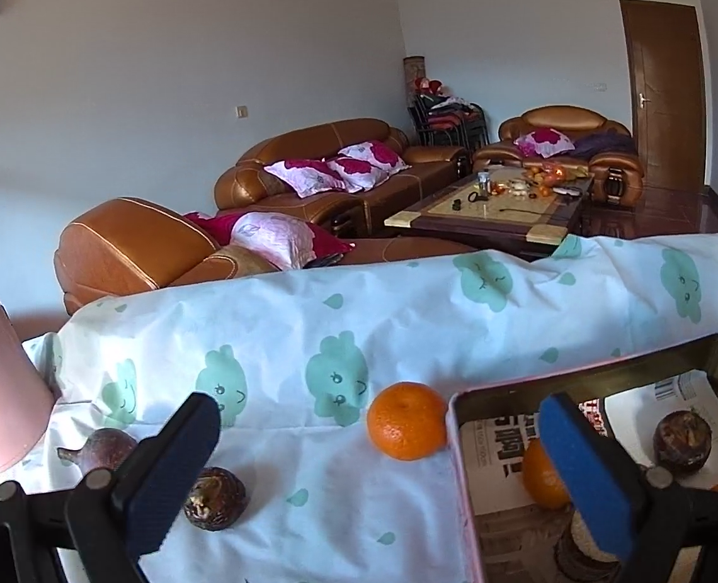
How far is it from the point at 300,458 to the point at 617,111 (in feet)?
14.39

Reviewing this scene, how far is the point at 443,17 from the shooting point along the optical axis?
356.8cm

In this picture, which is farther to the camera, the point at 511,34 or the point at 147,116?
the point at 511,34

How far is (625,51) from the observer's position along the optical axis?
2668 mm

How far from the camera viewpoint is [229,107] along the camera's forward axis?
8.066 ft

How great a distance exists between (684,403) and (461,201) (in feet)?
5.52

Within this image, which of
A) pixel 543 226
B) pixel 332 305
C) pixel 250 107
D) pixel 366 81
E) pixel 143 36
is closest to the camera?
pixel 332 305

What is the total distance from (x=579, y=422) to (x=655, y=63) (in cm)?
452.9

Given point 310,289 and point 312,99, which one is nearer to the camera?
point 310,289

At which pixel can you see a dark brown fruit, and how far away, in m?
[683,440], 0.138 m

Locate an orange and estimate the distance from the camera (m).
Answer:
(406, 420), 0.196 m

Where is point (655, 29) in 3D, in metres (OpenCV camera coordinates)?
(3.002, -2.699, 2.340)

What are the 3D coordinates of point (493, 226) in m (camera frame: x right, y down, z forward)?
(0.523, -0.252, 1.426)

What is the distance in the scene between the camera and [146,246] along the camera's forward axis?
102.9 centimetres

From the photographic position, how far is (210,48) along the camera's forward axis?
2204mm

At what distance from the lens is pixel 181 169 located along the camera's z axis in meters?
2.27

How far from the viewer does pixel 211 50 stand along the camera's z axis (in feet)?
7.26

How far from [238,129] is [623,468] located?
293.9 centimetres

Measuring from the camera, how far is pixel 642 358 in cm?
17.7
